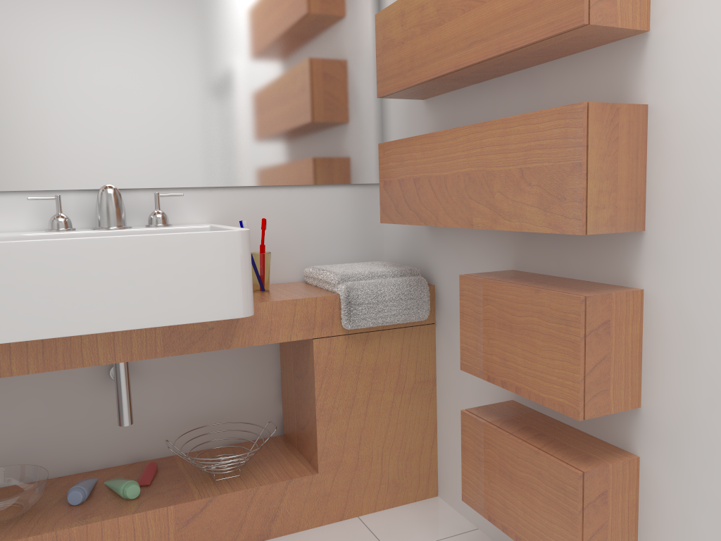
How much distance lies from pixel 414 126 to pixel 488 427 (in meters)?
1.01

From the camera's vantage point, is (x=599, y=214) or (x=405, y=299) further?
(x=405, y=299)

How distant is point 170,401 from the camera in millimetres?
2039

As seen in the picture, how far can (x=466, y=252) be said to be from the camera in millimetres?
1816

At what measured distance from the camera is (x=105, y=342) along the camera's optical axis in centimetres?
160

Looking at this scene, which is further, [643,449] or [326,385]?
[326,385]

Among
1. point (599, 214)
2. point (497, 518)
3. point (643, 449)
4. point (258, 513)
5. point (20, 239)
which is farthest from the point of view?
point (258, 513)

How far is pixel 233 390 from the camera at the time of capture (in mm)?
2123

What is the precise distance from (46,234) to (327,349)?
0.85 m

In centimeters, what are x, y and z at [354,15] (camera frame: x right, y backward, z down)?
(-2, -216, -88)

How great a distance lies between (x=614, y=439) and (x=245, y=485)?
1037 millimetres

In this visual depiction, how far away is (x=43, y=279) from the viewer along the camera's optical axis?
4.47 feet

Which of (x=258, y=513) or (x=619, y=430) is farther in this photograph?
(x=258, y=513)

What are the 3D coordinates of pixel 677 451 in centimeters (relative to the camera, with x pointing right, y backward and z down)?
(61, -121, 35)

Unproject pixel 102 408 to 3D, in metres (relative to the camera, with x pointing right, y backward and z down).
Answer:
(-0.81, -1.96, 0.43)

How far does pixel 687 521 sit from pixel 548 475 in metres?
0.26

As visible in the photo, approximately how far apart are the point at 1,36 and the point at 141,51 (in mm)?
371

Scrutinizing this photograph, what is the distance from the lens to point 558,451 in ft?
4.35

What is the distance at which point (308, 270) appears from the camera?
83.0 inches

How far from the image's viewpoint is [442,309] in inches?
77.3

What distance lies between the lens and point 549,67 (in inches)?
56.9

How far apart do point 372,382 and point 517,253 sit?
63 centimetres

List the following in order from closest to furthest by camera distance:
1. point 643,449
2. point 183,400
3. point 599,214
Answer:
point 599,214 → point 643,449 → point 183,400
